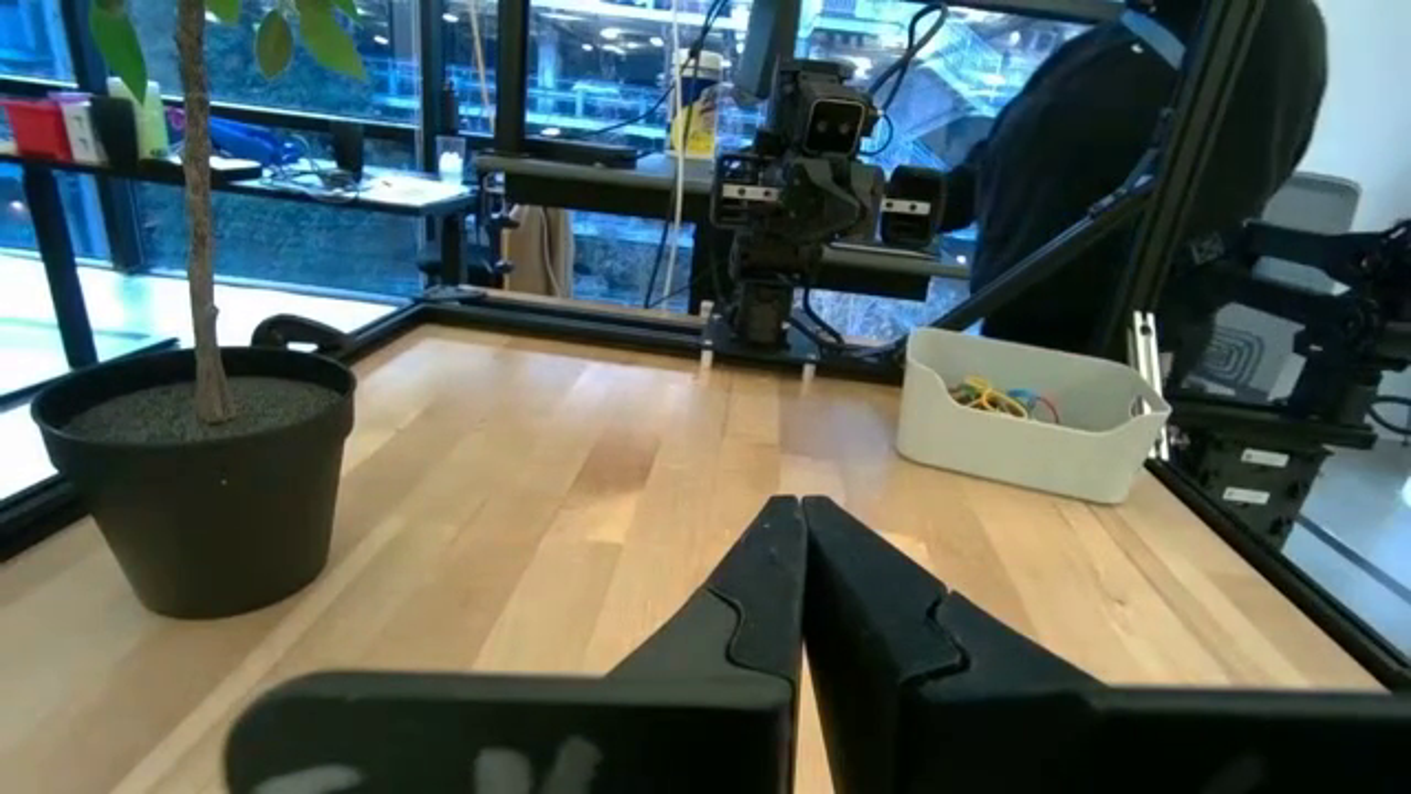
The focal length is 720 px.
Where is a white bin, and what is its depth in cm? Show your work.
Pixel: (1074, 459)
Edge pixels: (904, 389), (1154, 442)
Span in the image = sqrt((1154 - 904)**2 + (442 - 389)**2) = 256 px
Actual span ~ 18.3 cm
Depth = focal length * actual span / span in the image = 720 * 18.3 / 256 = 51.5 cm
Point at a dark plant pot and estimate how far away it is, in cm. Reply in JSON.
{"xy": [212, 508], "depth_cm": 29.2}
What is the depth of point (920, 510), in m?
0.503
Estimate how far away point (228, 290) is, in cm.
336.5
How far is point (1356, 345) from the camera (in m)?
0.705
